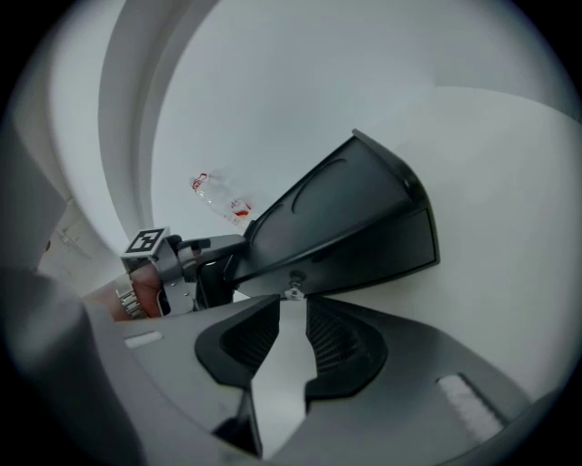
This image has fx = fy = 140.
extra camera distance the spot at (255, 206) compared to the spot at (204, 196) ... 93mm.
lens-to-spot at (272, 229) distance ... 180mm.
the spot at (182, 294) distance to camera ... 124mm.
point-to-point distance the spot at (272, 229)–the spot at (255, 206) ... 355mm.
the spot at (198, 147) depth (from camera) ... 352mm.
